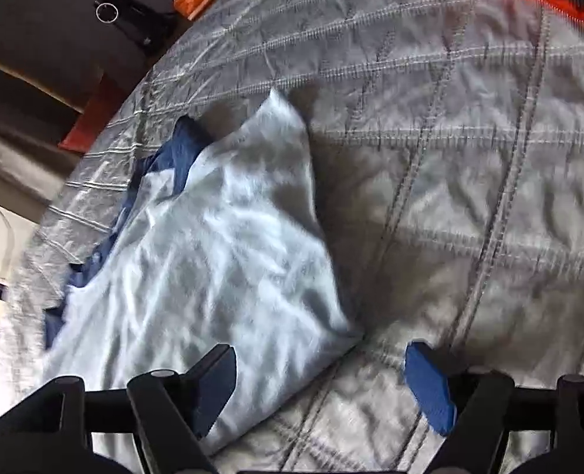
Of the spot at pixel (26, 142) and the spot at pixel (353, 14), the camera is closer to the spot at pixel (353, 14).
From where the picture was taken, the spot at pixel (220, 230) is about 10.2 inches away.
Ranking the spot at pixel (188, 432) and the spot at pixel (260, 452) by depth, the farther comes out as the spot at pixel (260, 452).
Looking through the camera, the spot at pixel (284, 434) is about 7.5 inches away.
The spot at pixel (74, 386) lies at roughly 3.2 inches from the camera.
As the crow flies, the spot at pixel (260, 452) to the spot at pixel (26, 142) is 53.4 inches.
